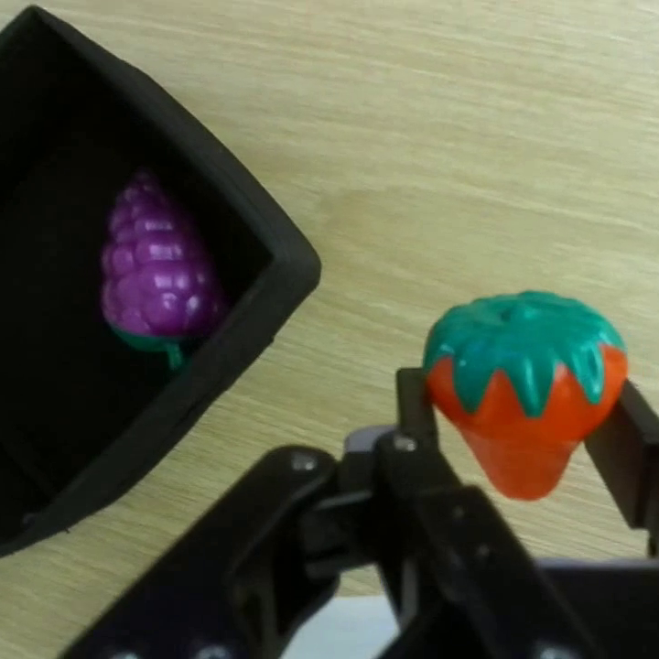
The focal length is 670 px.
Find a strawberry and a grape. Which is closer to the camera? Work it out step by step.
Strawberry: pixel (527, 425), depth ≈ 14.1 cm
Grape: pixel (159, 260), depth ≈ 25.8 cm
Comparison: 14.1 < 25.8
Closer: strawberry
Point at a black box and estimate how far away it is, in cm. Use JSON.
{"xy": [200, 166], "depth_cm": 23.9}
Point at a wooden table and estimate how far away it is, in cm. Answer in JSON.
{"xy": [586, 136], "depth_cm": 27.9}
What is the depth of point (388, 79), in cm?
28.7
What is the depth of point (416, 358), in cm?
29.0
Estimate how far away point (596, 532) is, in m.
0.282
